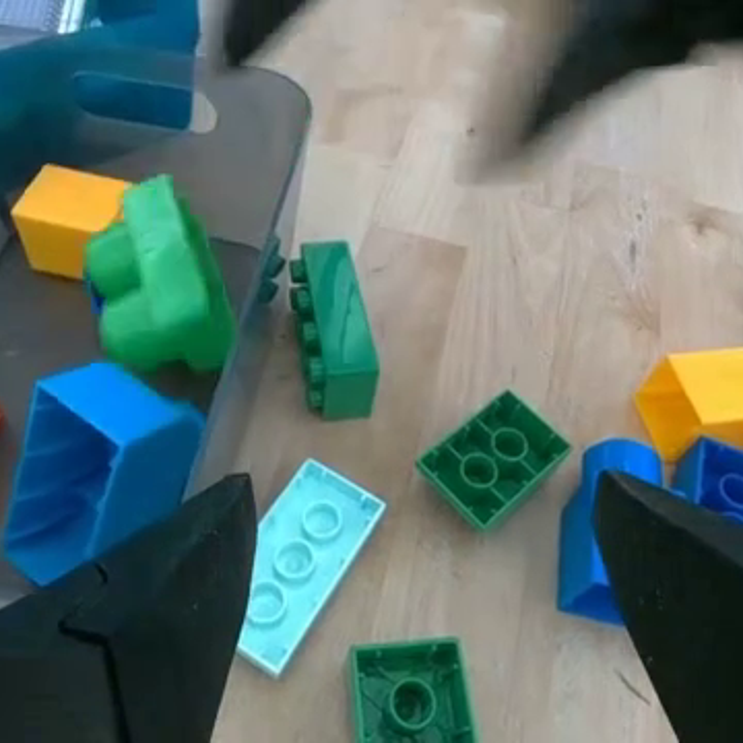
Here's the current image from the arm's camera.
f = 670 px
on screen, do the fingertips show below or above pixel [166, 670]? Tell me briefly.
In the frame, the fingertips are above pixel [166, 670].
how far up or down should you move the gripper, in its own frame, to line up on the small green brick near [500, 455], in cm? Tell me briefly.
It's 5.0 centimeters down in the gripper's frame.
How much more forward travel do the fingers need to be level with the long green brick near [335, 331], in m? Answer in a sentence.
The forward offset of the long green brick near [335, 331] from the gripper's fingertips along the tool axis is 0.138 meters.
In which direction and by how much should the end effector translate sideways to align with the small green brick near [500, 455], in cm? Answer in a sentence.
Laterally, the small green brick near [500, 455] lies away from the gripper tips by 3.8 centimeters right.
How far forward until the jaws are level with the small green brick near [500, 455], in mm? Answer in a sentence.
The approach-axis offset between the TCP and the small green brick near [500, 455] is 115 millimeters.
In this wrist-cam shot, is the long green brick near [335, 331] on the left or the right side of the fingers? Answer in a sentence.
The long green brick near [335, 331] is positioned to the gripper's left.
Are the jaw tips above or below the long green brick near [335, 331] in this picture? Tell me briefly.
In the picture, the jaw tips are below the long green brick near [335, 331].
